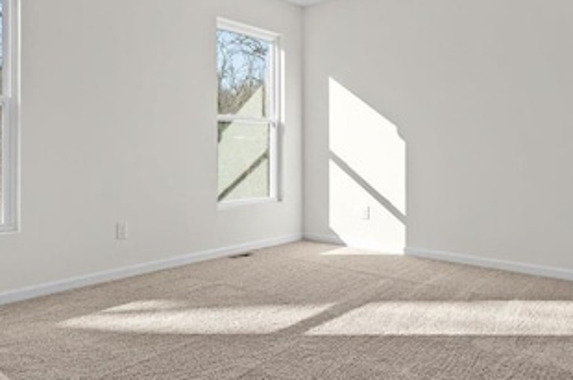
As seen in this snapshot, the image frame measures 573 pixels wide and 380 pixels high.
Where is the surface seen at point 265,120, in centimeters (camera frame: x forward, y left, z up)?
(535, 21, 72)

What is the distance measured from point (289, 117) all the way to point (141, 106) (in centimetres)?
184

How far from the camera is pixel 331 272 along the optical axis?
4317 mm

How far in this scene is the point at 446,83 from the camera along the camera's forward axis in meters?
4.61

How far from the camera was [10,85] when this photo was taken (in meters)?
3.42

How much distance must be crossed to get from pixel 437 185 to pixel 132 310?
2.81 metres

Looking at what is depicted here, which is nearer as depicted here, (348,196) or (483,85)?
(483,85)

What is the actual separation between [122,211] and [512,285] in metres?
2.96

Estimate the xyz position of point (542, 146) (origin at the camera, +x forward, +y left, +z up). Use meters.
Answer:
(4.11, -2.00, 0.35)

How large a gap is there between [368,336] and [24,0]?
118 inches

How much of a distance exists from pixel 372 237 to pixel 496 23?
2.26 meters

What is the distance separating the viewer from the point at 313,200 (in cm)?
571

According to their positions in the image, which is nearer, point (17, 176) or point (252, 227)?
point (17, 176)

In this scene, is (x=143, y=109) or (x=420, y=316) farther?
(x=143, y=109)

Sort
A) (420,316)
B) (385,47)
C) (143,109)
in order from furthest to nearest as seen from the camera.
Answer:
(385,47) > (143,109) > (420,316)

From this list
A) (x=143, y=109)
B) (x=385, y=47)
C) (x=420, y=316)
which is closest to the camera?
(x=420, y=316)

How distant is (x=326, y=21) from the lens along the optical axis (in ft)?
17.8

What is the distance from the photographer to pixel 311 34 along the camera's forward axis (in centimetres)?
556

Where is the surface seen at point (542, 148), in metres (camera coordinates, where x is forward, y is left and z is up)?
(4.11, -2.00, 0.33)

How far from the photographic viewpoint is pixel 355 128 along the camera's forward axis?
17.4 ft

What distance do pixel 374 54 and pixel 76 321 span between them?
11.5ft

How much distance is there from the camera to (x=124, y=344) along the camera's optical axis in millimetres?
2773

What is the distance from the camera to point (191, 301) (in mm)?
3515
